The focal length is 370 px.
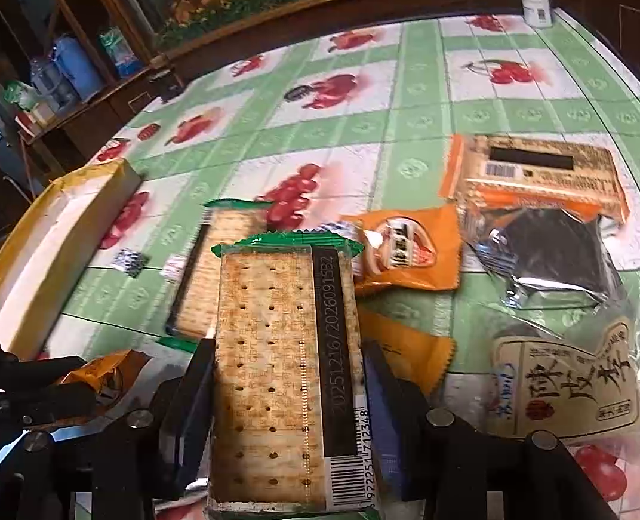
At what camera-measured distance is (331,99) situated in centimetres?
38.3

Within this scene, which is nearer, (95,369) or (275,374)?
(275,374)

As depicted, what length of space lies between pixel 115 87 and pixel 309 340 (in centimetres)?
169.3

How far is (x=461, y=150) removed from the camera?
24.1 centimetres

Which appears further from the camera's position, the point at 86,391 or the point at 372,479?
the point at 86,391

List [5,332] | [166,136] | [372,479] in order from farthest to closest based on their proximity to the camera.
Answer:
[166,136], [5,332], [372,479]

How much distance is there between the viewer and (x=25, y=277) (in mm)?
378

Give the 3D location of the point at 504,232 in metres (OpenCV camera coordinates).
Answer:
(0.097, -0.014, 0.177)

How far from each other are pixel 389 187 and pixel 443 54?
10.00 inches

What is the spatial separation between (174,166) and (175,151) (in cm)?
4.6

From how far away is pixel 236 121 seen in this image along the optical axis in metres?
0.43

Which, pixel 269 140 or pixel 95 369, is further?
pixel 269 140

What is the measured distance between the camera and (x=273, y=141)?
355 millimetres

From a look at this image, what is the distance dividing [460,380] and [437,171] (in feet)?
0.51

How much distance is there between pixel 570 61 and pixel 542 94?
105mm

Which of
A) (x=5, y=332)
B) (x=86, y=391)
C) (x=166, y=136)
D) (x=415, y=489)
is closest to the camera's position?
(x=415, y=489)

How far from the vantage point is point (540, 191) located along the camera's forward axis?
0.19 metres

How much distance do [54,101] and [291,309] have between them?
198.6 cm

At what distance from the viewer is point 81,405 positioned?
0.466 feet

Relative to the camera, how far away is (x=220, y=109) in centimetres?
48.2

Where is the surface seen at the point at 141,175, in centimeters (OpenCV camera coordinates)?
(-22.8, -10.9, 42.6)

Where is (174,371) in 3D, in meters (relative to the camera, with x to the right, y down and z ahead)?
(-0.090, 0.070, 0.210)

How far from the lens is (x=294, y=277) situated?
12.6cm
